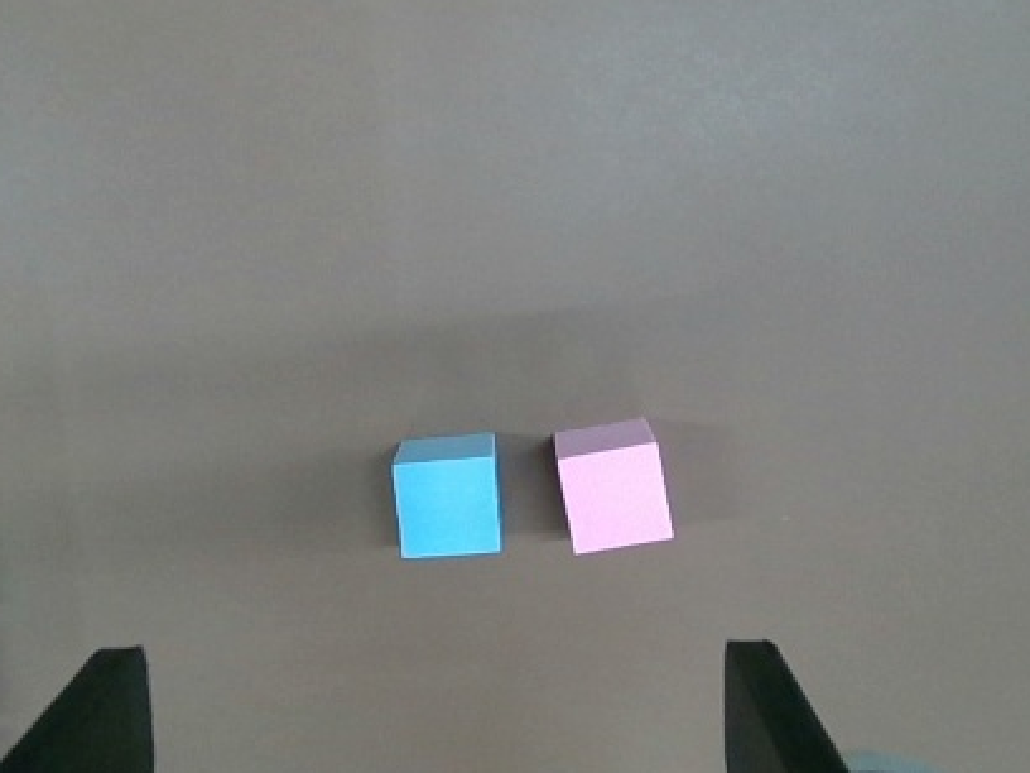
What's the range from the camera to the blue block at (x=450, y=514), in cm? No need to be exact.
59 centimetres.
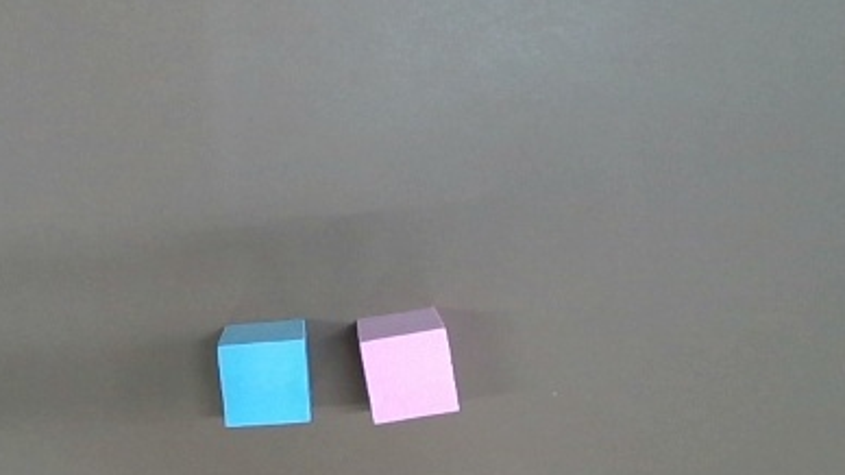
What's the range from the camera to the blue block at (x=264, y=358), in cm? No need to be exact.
59 centimetres.
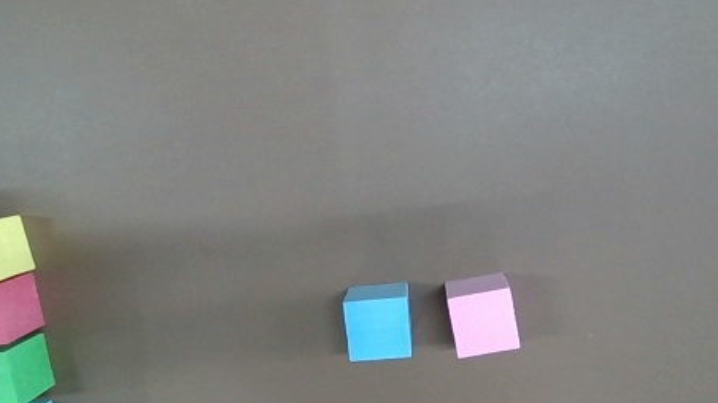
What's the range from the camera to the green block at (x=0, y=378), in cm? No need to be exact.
60 centimetres.
